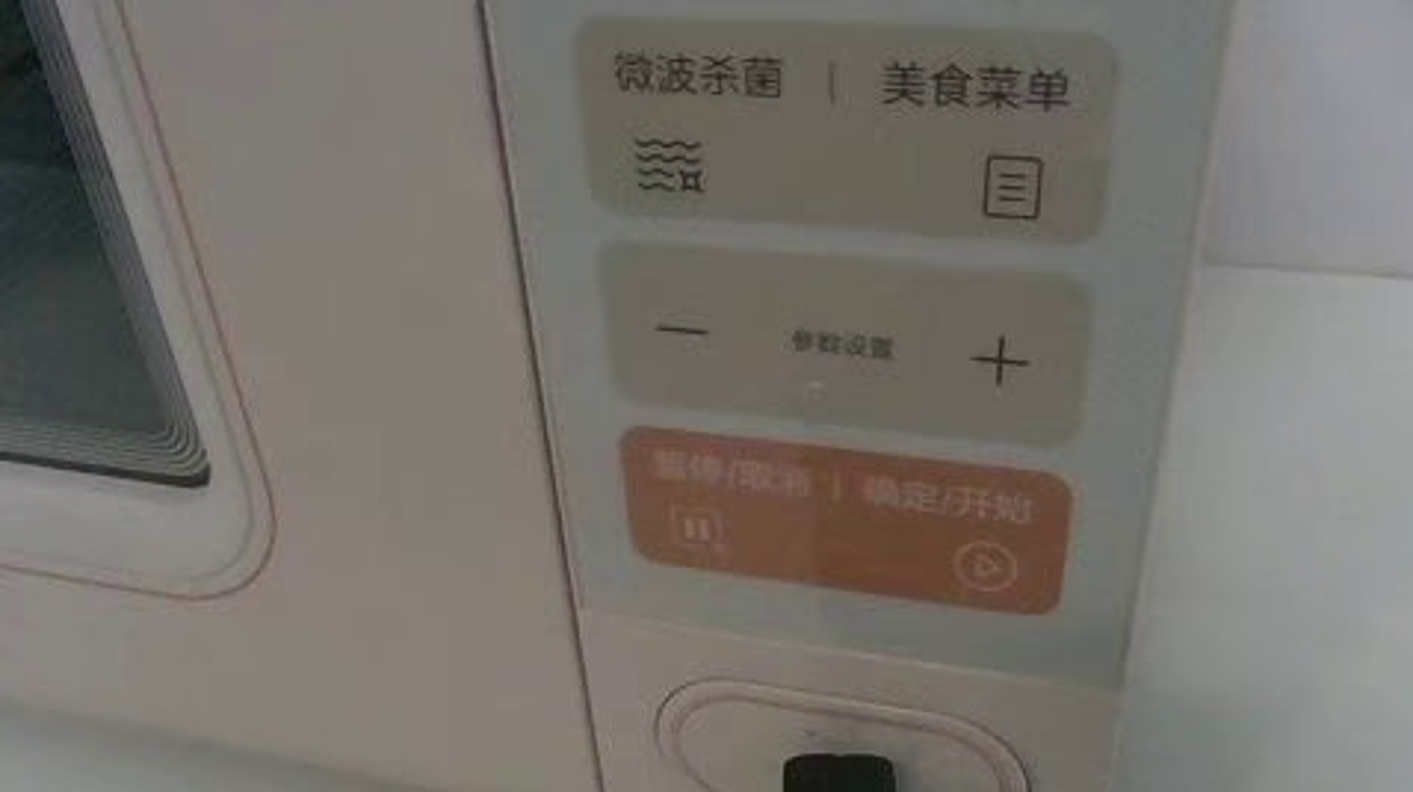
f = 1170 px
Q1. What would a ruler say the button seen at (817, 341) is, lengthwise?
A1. 5.8 centimeters

